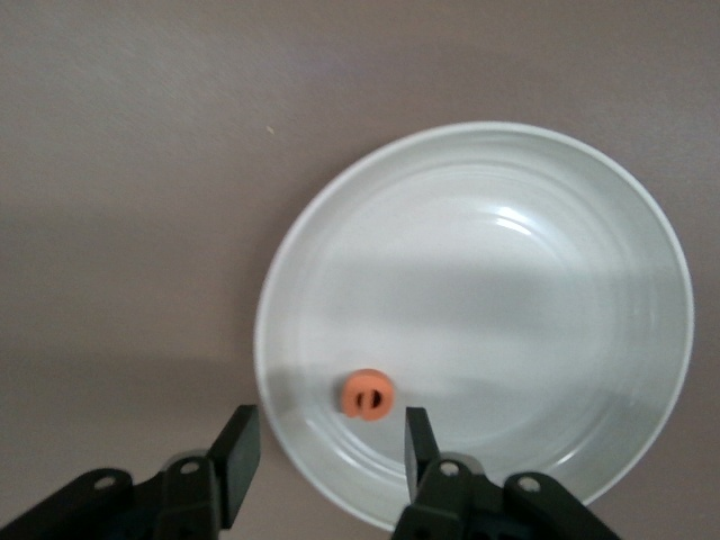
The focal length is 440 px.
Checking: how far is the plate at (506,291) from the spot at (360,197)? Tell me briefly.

That's roughly 84mm.

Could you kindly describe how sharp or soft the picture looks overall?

Slightly soft and grainy

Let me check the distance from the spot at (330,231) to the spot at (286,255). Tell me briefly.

That's roughly 23mm.

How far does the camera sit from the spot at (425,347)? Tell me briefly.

Depth: 212mm.

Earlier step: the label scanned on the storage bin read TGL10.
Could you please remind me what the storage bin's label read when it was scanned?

TGL10

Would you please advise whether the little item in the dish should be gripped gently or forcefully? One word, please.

Gently

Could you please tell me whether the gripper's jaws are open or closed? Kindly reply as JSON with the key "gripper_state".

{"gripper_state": "open"}

